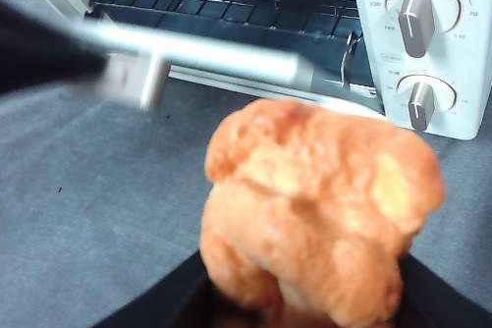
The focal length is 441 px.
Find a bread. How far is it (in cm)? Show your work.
Position in the image: (321, 198)
Endpoints: (212, 188), (411, 241)
Apparent size = √((411 - 212)² + (241 - 188)²) = 206 px
True size ≈ 4.5 cm
Depth = focal length · true size / apparent size = 441 · 4.5 / 206 = 9.6 cm
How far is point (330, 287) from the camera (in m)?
0.084
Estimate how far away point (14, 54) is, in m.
0.177
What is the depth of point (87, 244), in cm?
39.0
